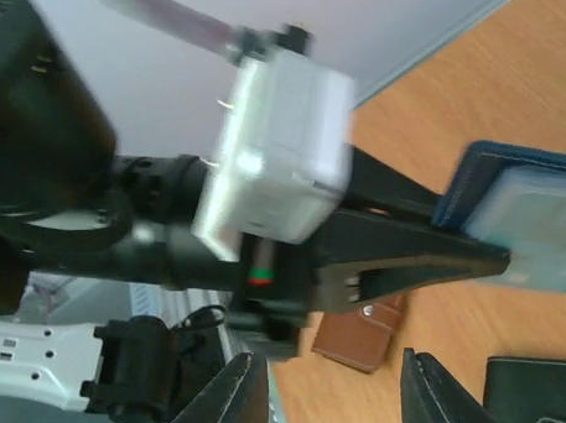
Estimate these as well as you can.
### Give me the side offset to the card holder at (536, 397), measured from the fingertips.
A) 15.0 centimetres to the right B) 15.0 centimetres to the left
A) 15.0 centimetres to the right

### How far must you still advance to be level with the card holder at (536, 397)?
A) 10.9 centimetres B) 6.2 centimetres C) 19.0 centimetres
C) 19.0 centimetres

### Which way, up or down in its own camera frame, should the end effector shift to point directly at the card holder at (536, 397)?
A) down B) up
A) down

